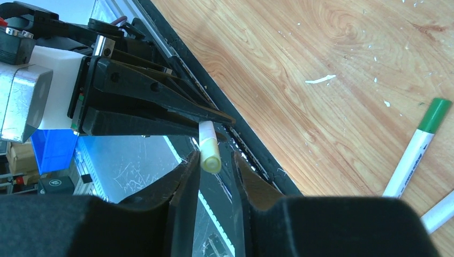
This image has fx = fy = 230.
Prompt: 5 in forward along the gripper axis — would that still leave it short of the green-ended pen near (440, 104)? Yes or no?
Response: No

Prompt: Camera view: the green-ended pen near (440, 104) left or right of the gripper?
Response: right

